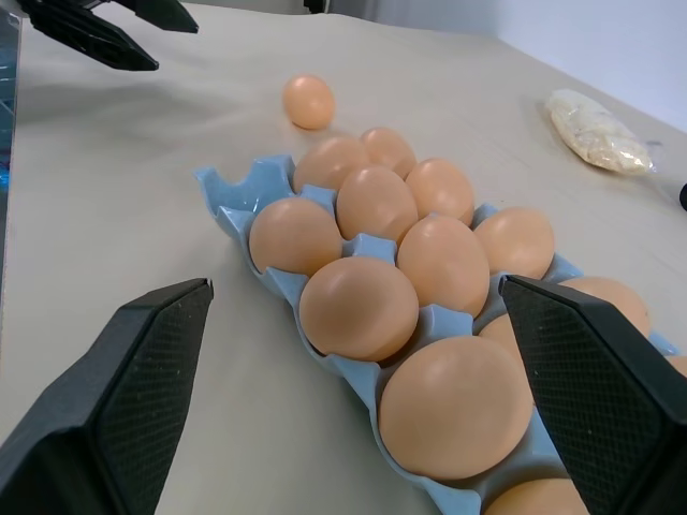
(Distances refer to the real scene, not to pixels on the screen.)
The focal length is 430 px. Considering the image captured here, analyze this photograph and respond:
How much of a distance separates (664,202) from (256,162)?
394mm

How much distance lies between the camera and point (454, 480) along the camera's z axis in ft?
0.43

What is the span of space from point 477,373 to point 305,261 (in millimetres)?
80

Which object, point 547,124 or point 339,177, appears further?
point 547,124

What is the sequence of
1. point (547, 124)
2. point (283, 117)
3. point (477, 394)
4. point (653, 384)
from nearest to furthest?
point (653, 384), point (477, 394), point (283, 117), point (547, 124)

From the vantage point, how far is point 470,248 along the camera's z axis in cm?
19.1

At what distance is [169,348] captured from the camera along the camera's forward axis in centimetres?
7.6

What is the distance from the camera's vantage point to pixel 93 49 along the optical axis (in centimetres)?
28.3

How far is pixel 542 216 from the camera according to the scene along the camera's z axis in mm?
221

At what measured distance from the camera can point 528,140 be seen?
45.3cm

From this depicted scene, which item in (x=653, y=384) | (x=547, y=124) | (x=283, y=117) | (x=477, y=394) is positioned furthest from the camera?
(x=547, y=124)

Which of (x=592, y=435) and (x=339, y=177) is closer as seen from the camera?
(x=592, y=435)

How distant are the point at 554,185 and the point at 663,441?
1.216 feet

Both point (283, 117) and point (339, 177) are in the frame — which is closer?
point (339, 177)

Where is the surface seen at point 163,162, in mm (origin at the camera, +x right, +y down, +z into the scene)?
(-110, -59, 271)

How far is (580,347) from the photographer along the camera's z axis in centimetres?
7.1

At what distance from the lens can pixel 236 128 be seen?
32.5 centimetres

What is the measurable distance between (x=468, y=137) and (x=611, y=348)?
0.39 metres

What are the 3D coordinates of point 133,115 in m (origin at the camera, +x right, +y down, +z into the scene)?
(-0.144, -0.099, 0.301)

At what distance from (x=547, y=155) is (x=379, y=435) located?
387 mm

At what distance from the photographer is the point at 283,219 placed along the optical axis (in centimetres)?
17.9

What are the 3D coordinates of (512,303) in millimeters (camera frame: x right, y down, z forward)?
(41, 11, 99)
